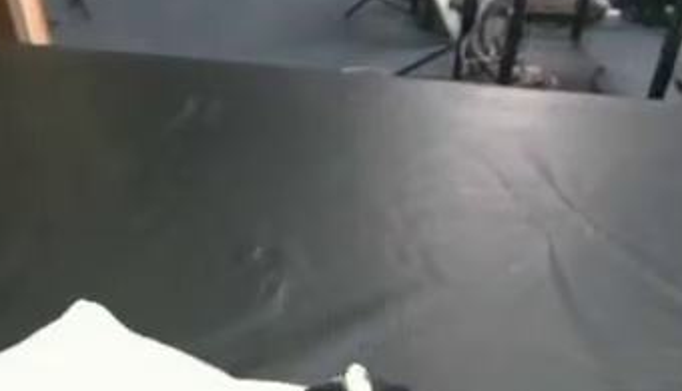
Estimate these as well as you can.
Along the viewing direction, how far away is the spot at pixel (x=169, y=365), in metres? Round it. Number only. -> 0.24
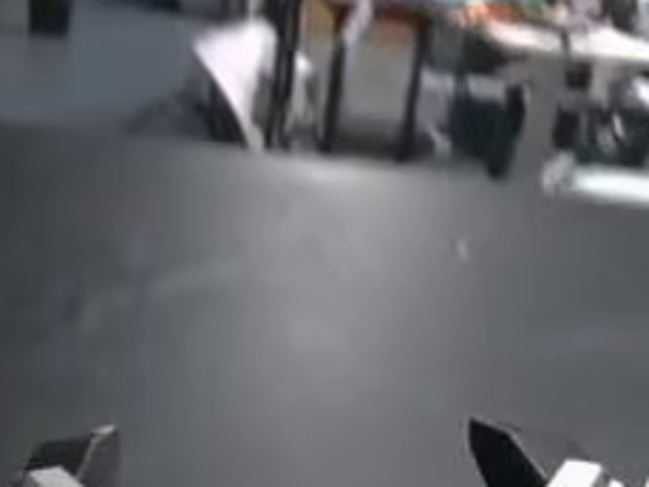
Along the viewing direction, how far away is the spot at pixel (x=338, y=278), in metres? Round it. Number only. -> 0.58
